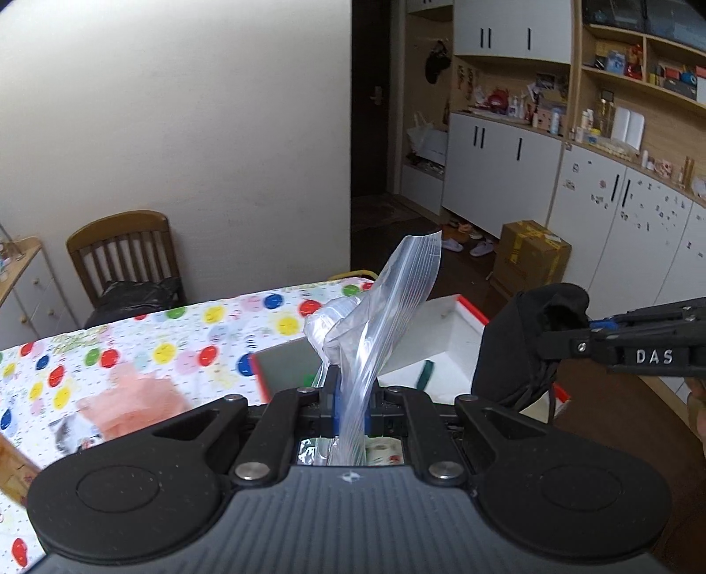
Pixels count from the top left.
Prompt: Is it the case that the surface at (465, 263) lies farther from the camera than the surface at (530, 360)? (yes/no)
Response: Yes

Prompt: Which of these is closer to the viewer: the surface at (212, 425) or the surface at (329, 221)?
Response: The surface at (212, 425)

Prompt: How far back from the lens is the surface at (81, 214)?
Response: 86.8 centimeters

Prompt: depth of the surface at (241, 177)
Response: 110.0 centimeters

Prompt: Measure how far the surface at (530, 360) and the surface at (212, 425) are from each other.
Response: 18.0 centimeters

